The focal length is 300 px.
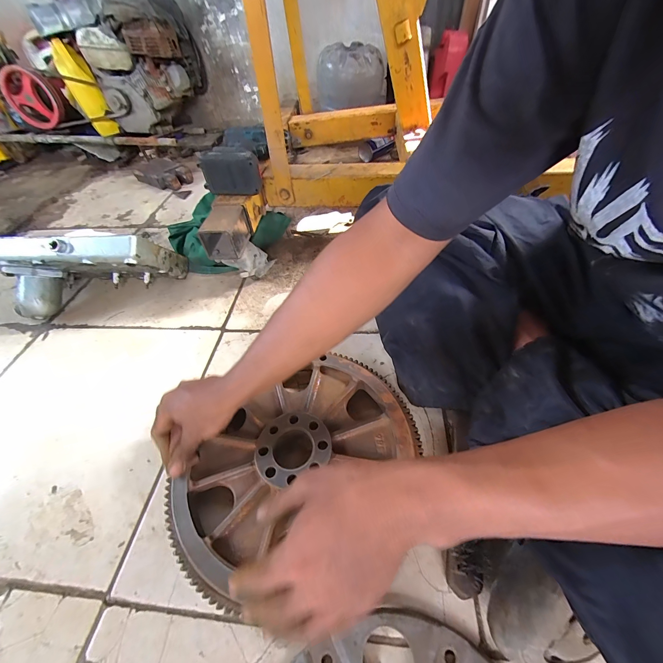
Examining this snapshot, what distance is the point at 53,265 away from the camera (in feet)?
1.956

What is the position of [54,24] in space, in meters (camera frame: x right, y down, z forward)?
(-0.893, -0.989, 0.960)

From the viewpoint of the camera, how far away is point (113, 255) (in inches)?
22.01

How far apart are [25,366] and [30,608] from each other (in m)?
0.425

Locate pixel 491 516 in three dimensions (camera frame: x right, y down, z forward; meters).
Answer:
(0.102, 0.118, 0.191)

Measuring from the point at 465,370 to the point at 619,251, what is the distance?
202 mm

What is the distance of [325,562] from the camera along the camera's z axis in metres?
0.193

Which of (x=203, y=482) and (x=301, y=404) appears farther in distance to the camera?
(x=301, y=404)

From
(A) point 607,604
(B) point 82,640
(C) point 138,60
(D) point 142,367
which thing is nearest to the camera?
(A) point 607,604

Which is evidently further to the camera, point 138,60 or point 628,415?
point 138,60

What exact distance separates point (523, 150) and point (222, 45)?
4.658ft

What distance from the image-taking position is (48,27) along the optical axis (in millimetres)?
972

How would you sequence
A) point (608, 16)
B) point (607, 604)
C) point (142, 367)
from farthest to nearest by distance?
point (142, 367)
point (607, 604)
point (608, 16)

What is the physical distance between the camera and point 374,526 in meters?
0.199

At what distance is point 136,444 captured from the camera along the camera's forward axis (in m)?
0.454

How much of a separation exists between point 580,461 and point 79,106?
66.23 inches

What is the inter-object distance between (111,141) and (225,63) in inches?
21.28

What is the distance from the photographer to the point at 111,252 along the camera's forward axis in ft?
1.829

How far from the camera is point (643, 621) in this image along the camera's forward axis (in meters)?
0.177

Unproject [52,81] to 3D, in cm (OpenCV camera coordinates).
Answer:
(-96.8, -86.6, 103.4)

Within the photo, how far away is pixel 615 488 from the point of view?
17.6 cm

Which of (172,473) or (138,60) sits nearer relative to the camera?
(172,473)

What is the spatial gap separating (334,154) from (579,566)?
126.8 centimetres
